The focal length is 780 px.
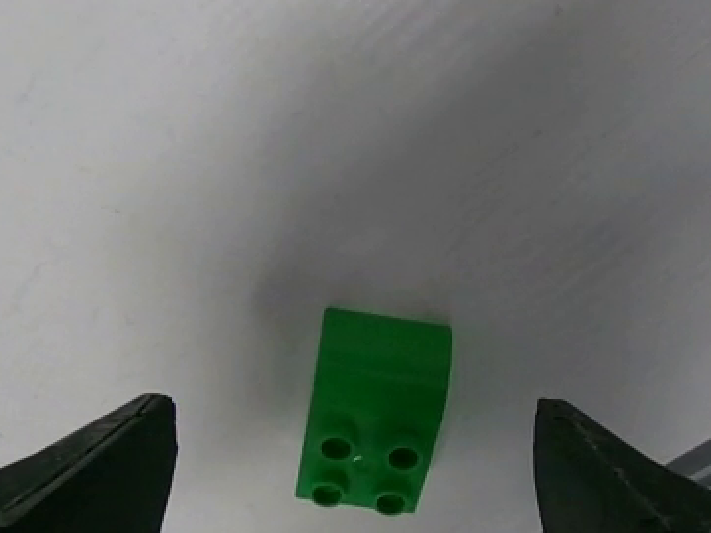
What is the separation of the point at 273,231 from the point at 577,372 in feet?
0.275

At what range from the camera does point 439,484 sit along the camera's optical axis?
8.52 inches

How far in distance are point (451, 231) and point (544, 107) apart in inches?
1.33

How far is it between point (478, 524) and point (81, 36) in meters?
0.166

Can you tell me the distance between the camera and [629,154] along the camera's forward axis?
164 millimetres

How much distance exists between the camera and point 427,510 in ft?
0.728

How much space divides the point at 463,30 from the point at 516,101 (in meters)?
0.018

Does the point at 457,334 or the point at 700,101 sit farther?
the point at 457,334

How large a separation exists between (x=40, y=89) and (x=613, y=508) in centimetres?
13.7

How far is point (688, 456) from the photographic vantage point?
20.7cm

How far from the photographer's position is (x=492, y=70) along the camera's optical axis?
0.513ft

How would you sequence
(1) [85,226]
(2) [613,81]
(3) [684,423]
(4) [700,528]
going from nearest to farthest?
(4) [700,528], (2) [613,81], (1) [85,226], (3) [684,423]

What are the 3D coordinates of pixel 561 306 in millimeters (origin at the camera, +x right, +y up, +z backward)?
(49, -10, -184)

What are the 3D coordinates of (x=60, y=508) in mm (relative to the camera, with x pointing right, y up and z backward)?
(-37, -31, -97)

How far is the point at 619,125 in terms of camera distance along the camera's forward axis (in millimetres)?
161

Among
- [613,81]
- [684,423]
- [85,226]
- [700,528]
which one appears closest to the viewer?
[700,528]

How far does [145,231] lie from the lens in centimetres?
18.0

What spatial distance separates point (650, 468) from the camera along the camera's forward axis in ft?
0.334

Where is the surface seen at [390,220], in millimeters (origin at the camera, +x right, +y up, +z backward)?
(8, 10, -175)

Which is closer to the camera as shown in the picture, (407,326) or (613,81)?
(613,81)

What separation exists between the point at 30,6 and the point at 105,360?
0.086 meters

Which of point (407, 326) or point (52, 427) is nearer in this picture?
point (407, 326)

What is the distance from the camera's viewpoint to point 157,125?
0.546ft
